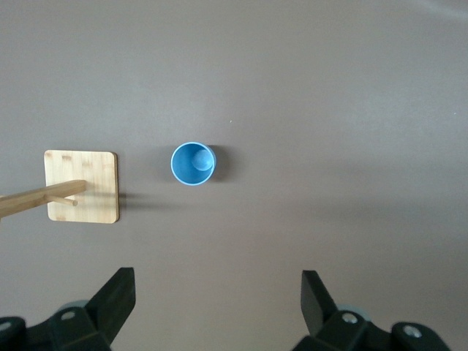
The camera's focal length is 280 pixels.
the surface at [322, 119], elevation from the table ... 0.0 inches.
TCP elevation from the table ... 17.8 inches.
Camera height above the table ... 23.9 inches.
